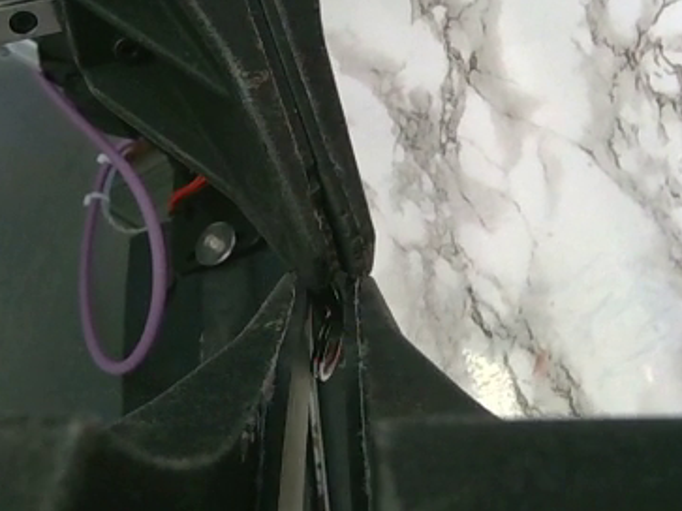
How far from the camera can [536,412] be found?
13.20 inches

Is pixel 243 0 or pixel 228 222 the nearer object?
pixel 243 0

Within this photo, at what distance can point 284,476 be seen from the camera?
82 mm

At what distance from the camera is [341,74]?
1.594ft

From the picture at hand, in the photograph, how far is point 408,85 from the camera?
0.452m

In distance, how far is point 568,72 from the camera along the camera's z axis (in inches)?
15.63

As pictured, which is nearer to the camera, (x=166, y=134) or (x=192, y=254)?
(x=166, y=134)

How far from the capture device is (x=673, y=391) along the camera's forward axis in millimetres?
310

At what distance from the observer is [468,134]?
1.358 ft

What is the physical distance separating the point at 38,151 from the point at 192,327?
273mm

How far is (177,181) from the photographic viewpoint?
0.511 meters

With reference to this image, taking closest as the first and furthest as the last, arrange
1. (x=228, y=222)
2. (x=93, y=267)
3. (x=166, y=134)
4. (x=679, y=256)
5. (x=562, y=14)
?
(x=166, y=134) < (x=679, y=256) < (x=562, y=14) < (x=228, y=222) < (x=93, y=267)

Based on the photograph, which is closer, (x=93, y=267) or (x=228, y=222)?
(x=228, y=222)

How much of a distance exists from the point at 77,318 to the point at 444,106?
0.286 meters

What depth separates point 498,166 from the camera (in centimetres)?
39.6

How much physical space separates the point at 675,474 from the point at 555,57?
0.406 m

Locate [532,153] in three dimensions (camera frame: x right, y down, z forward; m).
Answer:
(0.102, -0.055, 0.389)

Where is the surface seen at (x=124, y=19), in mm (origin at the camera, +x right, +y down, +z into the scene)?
(-42, -45, 140)

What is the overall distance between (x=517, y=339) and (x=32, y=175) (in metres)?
0.441

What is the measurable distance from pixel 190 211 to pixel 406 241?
16.2 cm

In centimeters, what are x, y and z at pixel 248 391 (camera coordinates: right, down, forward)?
(-1.1, 1.6, 8.9)

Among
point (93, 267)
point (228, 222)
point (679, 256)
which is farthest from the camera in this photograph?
point (93, 267)

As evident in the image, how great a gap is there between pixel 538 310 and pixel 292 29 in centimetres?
26.2
